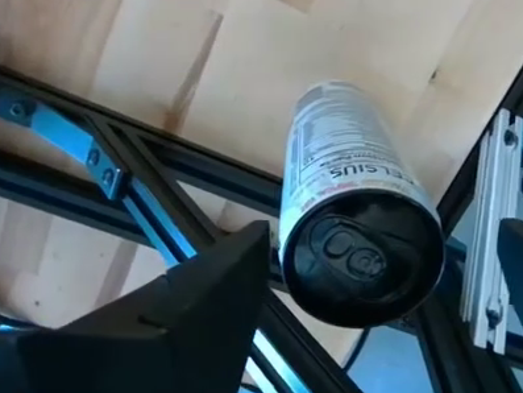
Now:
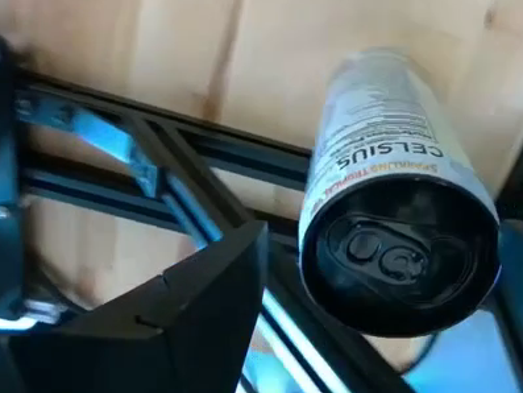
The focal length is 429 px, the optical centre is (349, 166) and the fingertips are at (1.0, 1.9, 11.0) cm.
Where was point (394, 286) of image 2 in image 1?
[355, 282]
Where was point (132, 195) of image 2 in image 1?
[79, 196]
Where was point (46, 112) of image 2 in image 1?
[2, 103]
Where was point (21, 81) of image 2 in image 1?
out of view
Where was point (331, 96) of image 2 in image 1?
[306, 119]
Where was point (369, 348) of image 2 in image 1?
[320, 349]
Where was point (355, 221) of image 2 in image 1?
[337, 221]
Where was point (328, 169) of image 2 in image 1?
[320, 176]
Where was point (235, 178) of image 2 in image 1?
[190, 189]
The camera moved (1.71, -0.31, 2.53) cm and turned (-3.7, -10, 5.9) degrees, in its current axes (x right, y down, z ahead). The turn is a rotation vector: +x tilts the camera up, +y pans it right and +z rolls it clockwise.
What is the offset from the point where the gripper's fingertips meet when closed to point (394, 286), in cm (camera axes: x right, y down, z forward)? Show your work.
In image 1: (355, 282)
Lens distortion: small
Corrected for the turn = (355, 282) rotated by (3.7, 10, -5.9) degrees = (441, 250)
Disparity in x = 441 - 394 = 47 px
Pixels from centre = 441 - 349 = 92 px
Depth = (focal length × move right - pixels from centre × move ahead) / disparity = (429 × 1.71 - 92 × 2.53) / 47 = (733.59 - 232.76) / 47 = 500.83 / 47 = 10.7 cm
Right of the camera = (x - centre x) × depth / focal length = (394 - 349) × 10.7 / 429 = 1.1 cm
Down from the camera = (y - centre y) × depth / focal length = (286 - 166) × 10.7 / 429 = 3.0 cm
From the fingertips = (right, down, depth) - fingertips = (1.1, 3.0, 10.7) - (1.0, 1.9, 11.0) = (0.1, 1.1, -0.3) cm
Would the fingertips close on that exact spot? yes
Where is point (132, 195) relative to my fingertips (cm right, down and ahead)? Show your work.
In image 1: (79, 196)
Lens distortion: small
Corrected for the turn = (79, 196) rotated by (3.7, 10, -5.9) degrees = (177, 188)
Disparity in x = 177 - 132 = 45 px
Pixels from centre = 177 - 349 = -172 px
Depth = (focal length × move right - pixels from centre × move ahead) / disparity = (429 × 1.71 - (-172) × 2.53) / 45 = (733.59 - (-435.16)) / 45 = 1168.75 / 45 = 26.0 cm
Right of the camera ≈ -13.3 cm
Down from the camera ≈ 1.8 cm
From the fingertips = (right, down, depth) - fingertips = (-13.3, 1.8, 26.0) - (1.0, 1.9, 11.0) = (-14.3, -0.1, 15.0) cm
Would the fingertips close on that exact spot? no
